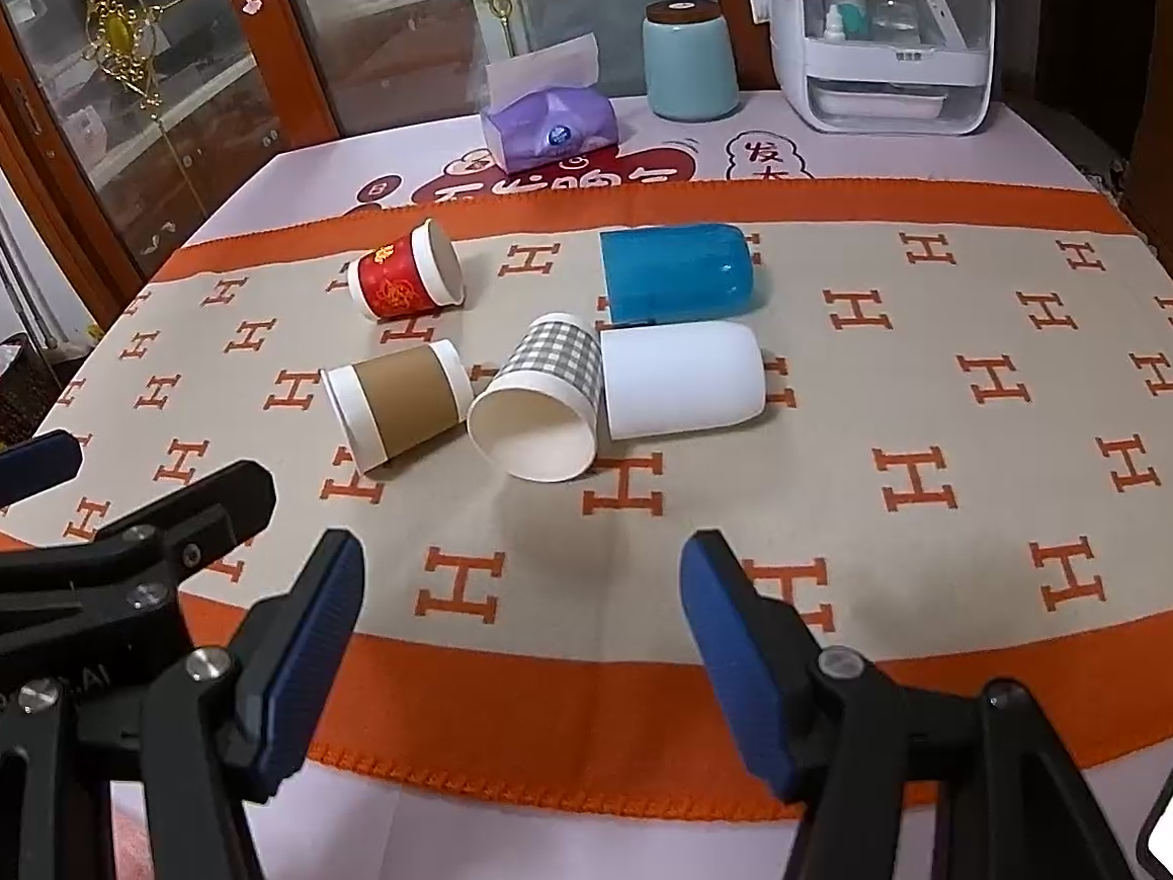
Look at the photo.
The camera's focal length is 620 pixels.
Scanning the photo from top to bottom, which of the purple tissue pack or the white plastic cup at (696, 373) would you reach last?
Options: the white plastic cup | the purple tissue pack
the white plastic cup
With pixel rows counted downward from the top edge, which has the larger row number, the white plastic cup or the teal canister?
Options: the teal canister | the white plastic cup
the white plastic cup
